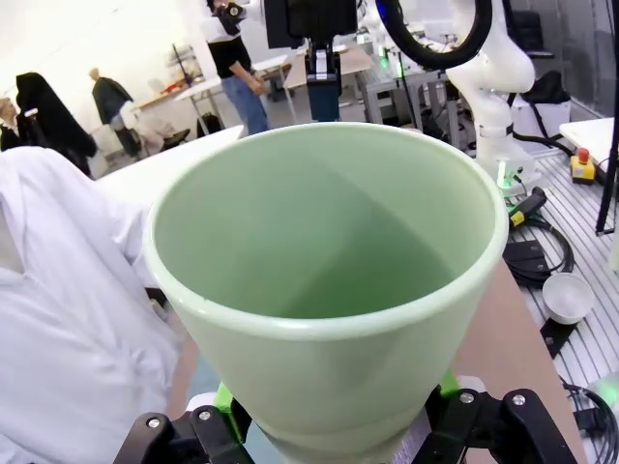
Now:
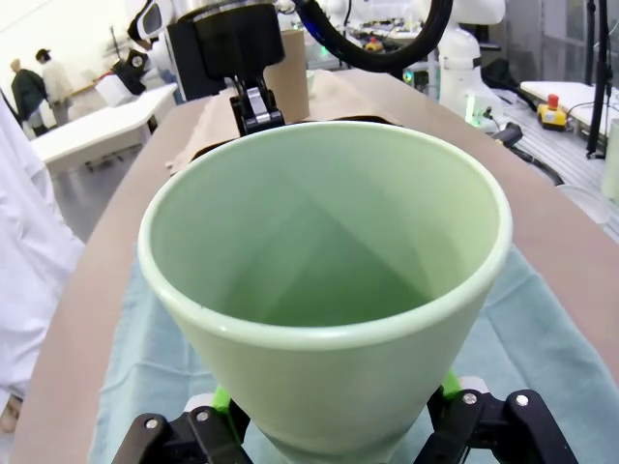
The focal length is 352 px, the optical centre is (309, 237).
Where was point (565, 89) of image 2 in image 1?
[601, 131]
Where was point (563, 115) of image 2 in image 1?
[592, 169]
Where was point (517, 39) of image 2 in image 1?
[573, 39]
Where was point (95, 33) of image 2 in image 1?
[157, 47]
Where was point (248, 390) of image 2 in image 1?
on the gripper
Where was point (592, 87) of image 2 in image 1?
out of view
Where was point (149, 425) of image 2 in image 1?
on the gripper
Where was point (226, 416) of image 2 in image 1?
on the gripper
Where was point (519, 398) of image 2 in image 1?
on the gripper
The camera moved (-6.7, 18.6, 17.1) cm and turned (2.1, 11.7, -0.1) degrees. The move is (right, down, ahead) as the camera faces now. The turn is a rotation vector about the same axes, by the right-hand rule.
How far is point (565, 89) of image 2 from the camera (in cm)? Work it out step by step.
Same point in image 1: (601, 131)
Lens distortion: too large to triangulate
Depth by eye ≈ 94.7 cm
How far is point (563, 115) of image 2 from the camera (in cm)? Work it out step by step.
Same point in image 1: (592, 169)
Lens distortion: too large to triangulate
Depth by eye ≈ 78.6 cm
